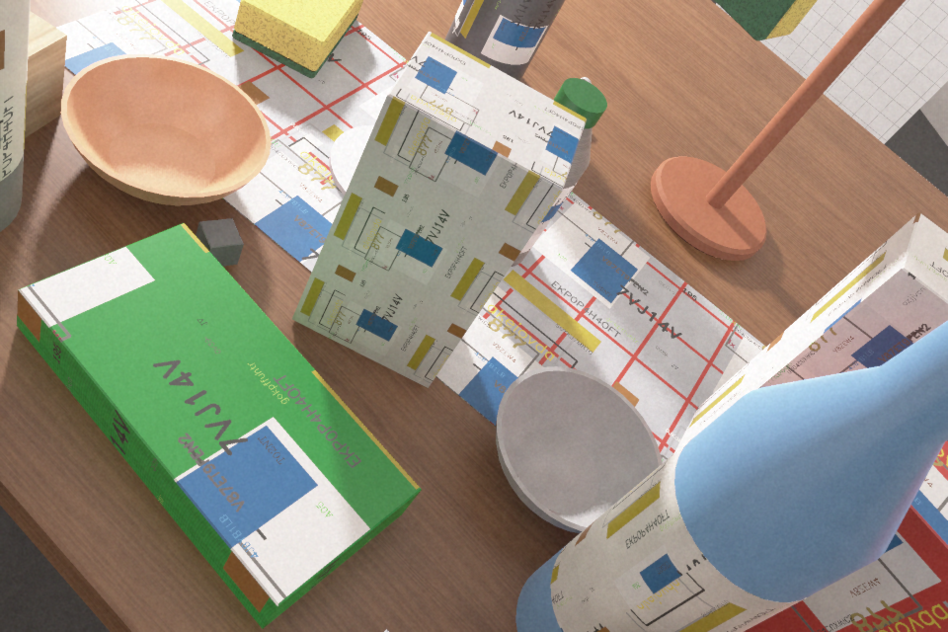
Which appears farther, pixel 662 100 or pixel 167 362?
pixel 662 100

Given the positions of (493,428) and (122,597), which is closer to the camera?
(122,597)

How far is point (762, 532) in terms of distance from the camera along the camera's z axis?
0.32 metres

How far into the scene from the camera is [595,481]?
532mm

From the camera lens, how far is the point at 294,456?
17.01 inches

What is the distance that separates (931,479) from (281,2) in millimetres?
512

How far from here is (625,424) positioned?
1.770ft

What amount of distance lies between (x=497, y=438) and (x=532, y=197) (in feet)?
0.47

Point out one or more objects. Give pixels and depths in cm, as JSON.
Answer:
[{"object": "cube", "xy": [221, 240], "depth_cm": 50.8}, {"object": "box", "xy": [437, 209], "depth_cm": 43.1}]

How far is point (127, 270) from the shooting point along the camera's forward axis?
45.7 centimetres

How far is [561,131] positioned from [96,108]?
0.29m

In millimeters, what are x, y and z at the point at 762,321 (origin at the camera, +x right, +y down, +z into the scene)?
(226, 4, 699)

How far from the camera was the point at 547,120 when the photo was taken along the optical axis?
16.95 inches

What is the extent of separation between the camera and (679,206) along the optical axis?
2.367 feet

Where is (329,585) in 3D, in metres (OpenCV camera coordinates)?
(-0.071, 0.131, 0.435)

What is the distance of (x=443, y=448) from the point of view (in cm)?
50.9

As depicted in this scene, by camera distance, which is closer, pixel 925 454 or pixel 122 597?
pixel 925 454

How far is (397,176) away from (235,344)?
0.401 feet
